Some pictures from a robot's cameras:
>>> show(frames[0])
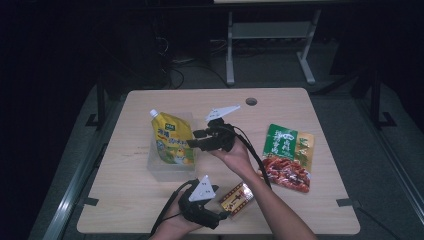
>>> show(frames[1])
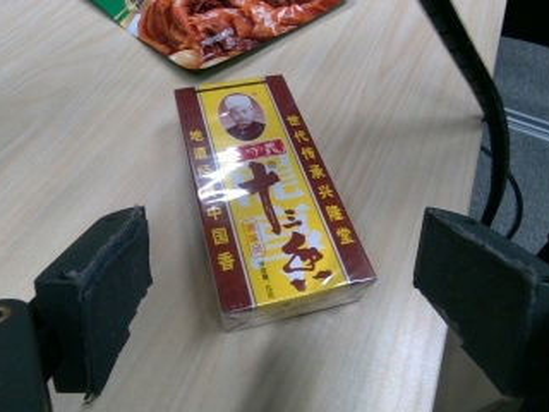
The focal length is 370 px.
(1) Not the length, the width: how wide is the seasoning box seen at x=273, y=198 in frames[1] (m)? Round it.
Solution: 0.06
